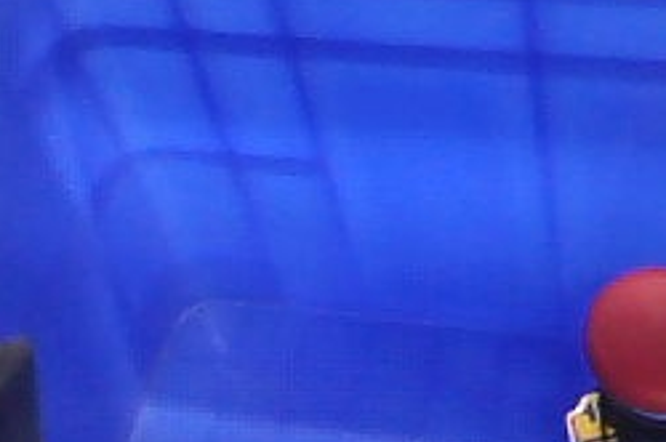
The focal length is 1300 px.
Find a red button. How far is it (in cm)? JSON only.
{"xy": [659, 320], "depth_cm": 31.3}
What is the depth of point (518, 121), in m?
0.328
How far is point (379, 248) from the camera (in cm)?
38.3
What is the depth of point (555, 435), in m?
0.377
